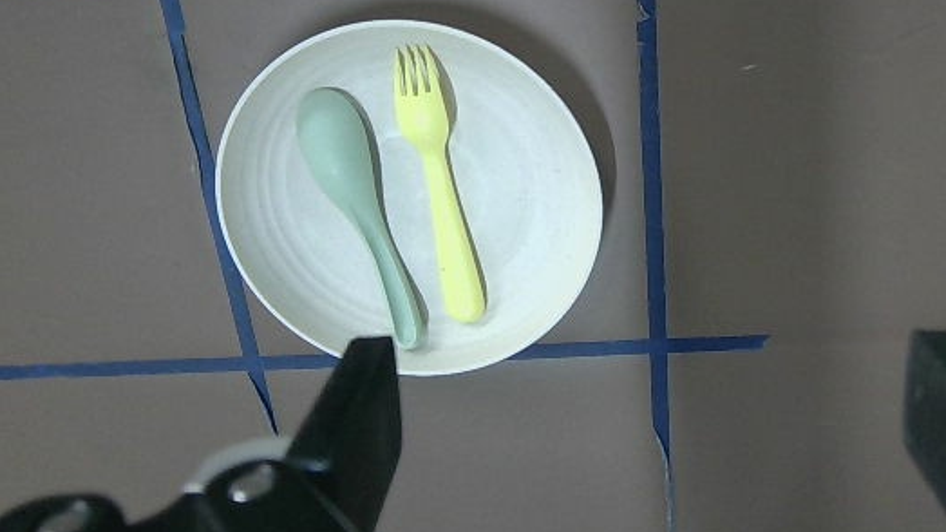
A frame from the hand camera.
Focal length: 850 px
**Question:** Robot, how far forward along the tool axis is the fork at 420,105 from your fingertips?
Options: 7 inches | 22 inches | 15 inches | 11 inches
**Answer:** 11 inches

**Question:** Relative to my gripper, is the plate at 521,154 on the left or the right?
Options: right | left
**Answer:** left

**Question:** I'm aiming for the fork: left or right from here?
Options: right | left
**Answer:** left

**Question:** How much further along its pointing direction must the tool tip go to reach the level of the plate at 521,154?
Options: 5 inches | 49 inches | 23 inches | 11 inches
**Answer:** 11 inches

